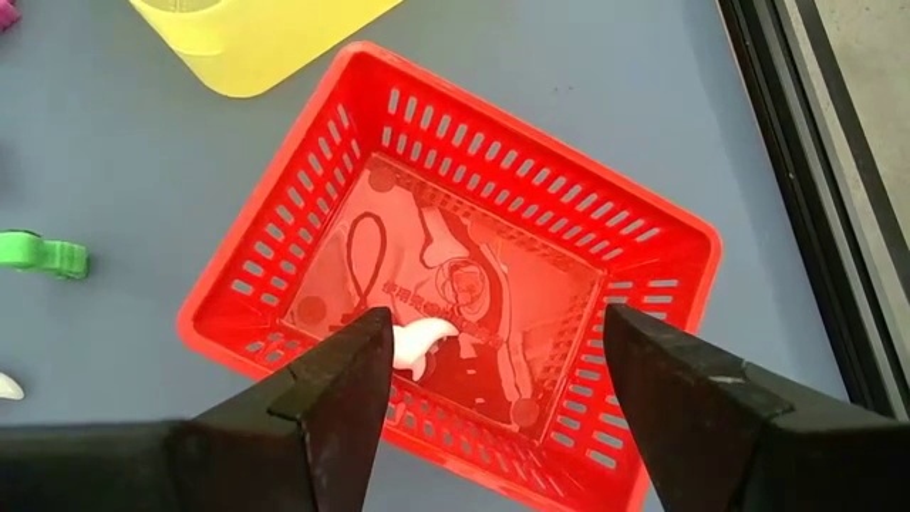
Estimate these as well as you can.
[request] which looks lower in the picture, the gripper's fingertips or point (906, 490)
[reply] point (906, 490)
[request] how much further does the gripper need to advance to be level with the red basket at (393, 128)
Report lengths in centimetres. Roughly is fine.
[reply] 10
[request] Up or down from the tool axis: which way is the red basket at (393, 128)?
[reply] up
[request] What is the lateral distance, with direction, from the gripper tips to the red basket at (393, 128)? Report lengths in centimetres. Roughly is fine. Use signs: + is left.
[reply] 3
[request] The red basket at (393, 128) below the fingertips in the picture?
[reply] no
